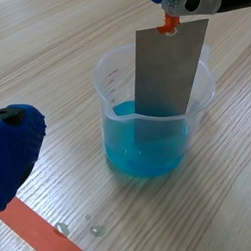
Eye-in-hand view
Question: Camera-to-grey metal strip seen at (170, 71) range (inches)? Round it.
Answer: 8 in.

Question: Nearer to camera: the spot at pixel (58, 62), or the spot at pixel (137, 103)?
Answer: The spot at pixel (137, 103).

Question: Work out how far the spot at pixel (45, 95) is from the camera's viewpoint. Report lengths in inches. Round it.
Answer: 14 in.

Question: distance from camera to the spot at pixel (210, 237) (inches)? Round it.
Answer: 10 in.

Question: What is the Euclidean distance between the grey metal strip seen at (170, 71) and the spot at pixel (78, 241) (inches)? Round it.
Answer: 6 in.

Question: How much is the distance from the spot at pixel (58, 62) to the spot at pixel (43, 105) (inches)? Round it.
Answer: 3 in.

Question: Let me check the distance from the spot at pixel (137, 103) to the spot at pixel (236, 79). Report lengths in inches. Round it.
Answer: 8 in.

